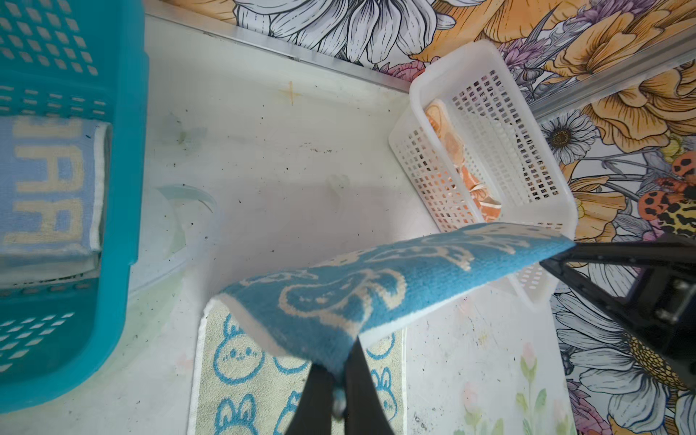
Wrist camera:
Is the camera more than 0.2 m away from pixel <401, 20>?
Yes
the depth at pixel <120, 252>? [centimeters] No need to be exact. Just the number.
15
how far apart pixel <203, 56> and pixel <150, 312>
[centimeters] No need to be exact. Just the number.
27
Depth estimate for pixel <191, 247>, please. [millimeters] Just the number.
255
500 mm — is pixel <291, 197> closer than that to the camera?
Yes
